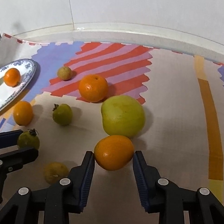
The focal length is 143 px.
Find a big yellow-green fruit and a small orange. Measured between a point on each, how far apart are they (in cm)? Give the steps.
Big yellow-green fruit: at (123, 116), depth ≈ 14.1 cm
Small orange: at (114, 152), depth ≈ 11.2 cm
Difference across the image ≈ 3.1 cm
Depth difference = 14.1 − 11.2 = 2.9 cm
Total distance = √(difference across the image² + depth difference²) = √(3.1² + 2.9²) = 4.2 cm
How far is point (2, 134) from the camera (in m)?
0.122
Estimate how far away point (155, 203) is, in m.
0.064
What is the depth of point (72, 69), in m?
0.273
